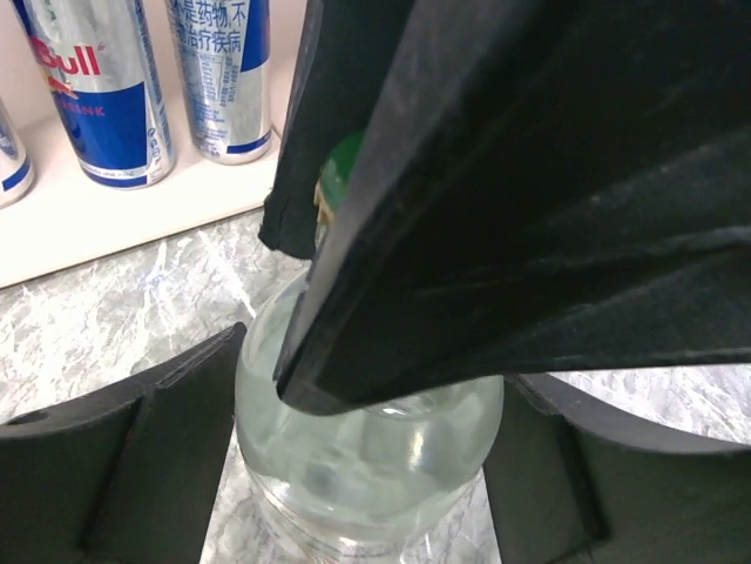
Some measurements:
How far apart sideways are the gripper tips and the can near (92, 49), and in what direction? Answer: I need to move sideways to line up with the can near (92, 49), and the move is 122 mm left.
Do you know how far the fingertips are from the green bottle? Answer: The gap between the jaw tips and the green bottle is about 57 mm.
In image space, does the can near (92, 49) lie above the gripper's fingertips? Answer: Yes.
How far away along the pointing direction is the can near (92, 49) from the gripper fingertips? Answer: The fingertips would draw even with the can near (92, 49) after a forward move of 128 mm.
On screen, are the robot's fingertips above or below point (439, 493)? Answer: In the shot, the robot's fingertips are above point (439, 493).
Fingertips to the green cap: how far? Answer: The gap between the jaw tips and the green cap is about 84 mm.
